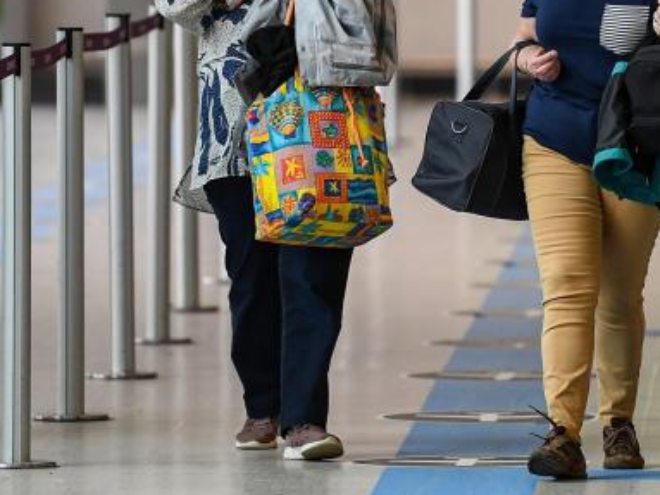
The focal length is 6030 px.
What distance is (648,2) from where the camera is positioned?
13095 millimetres

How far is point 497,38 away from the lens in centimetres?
4265

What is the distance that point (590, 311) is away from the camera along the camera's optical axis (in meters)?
13.2

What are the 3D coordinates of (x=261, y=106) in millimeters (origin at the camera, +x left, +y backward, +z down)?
(156, -13625, -319)

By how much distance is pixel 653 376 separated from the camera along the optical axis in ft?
55.2

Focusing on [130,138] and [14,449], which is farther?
[130,138]

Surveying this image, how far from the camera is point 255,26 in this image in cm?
1372

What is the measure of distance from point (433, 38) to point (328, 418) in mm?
28060

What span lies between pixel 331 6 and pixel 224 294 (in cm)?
780

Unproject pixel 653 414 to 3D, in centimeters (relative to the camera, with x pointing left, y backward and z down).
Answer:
(-83, -1545, 43)

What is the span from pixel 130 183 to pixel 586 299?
4274 millimetres

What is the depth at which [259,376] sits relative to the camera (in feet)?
47.0

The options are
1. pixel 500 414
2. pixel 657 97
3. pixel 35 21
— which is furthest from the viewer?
pixel 35 21

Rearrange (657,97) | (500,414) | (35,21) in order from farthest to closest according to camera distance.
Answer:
1. (35,21)
2. (500,414)
3. (657,97)

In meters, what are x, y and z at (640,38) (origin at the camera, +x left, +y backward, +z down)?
(-0.67, -13.08, -0.45)

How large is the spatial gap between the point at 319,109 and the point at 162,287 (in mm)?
5115

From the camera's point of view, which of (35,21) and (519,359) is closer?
(519,359)

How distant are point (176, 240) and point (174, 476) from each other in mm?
11531

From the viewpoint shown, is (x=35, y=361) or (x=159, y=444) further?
(x=35, y=361)

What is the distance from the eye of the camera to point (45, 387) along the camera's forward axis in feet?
54.4

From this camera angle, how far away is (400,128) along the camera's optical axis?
3515 cm

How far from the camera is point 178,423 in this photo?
15.2m

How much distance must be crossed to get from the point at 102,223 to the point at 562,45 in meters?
11.9
